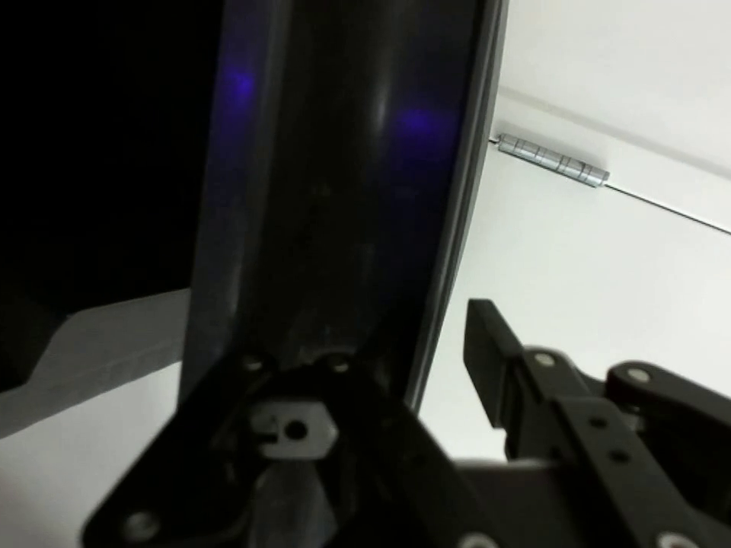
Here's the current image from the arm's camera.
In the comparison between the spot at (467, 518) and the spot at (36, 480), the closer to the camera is the spot at (467, 518).
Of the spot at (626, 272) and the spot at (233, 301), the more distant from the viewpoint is the spot at (626, 272).
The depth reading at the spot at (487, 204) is 65.8 centimetres.
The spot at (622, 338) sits 62.3 centimetres from the camera.
